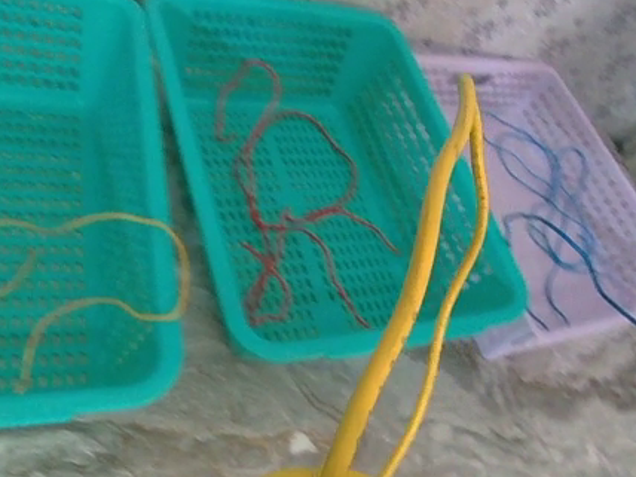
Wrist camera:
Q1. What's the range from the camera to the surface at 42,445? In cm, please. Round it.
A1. ~38 cm.

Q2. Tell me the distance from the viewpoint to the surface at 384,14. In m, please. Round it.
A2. ~0.63 m.

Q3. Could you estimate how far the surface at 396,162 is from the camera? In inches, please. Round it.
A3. ~24 in.

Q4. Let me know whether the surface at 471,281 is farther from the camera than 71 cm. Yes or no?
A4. No.

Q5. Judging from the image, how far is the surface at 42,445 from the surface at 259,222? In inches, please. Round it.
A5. ~10 in.

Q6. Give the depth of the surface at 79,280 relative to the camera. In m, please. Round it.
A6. ~0.45 m.

